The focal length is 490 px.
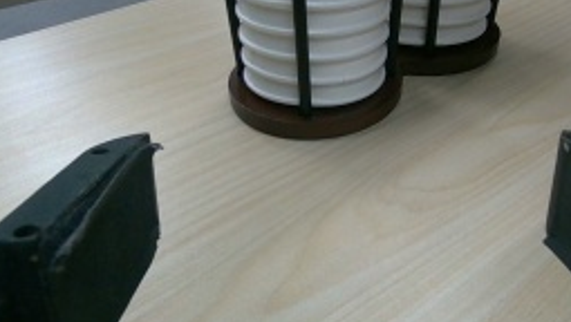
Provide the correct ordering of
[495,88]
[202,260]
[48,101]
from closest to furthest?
[202,260] → [495,88] → [48,101]

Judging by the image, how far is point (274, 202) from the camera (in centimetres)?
23.3

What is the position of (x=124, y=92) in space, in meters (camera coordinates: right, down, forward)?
(-0.105, -0.045, 0.324)

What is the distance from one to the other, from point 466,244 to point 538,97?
133 mm

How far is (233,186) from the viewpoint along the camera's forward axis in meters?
0.24

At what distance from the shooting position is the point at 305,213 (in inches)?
8.88

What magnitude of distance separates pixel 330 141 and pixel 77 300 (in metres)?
0.20

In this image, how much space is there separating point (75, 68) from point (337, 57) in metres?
0.21

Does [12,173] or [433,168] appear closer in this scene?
[433,168]

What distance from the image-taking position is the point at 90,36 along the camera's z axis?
401mm

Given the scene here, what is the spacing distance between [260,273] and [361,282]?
0.04m

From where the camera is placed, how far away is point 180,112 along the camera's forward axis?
30.0 centimetres

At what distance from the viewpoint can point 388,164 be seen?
24.7cm

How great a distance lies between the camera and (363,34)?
0.812 feet

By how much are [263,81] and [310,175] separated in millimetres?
62

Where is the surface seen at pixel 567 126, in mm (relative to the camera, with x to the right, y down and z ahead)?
(156, -19, 258)

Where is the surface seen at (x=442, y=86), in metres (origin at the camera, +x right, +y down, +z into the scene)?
(0.100, -0.047, 0.300)

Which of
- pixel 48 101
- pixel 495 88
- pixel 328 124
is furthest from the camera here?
pixel 48 101

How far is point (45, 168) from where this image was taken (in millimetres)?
267

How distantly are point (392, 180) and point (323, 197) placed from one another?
0.118 ft

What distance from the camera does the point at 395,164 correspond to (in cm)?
24.6

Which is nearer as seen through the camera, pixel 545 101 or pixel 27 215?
pixel 27 215

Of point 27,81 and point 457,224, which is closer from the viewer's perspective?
point 457,224
